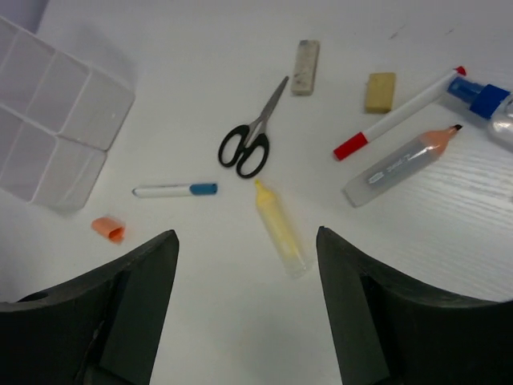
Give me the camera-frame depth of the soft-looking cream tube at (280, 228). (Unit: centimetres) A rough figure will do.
29 centimetres
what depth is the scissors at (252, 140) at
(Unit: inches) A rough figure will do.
13 inches
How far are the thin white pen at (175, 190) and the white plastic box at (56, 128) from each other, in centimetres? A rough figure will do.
19 centimetres
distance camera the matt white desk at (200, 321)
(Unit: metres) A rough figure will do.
0.33 metres
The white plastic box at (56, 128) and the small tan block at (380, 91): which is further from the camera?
The white plastic box
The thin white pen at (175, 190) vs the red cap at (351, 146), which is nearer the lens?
The red cap
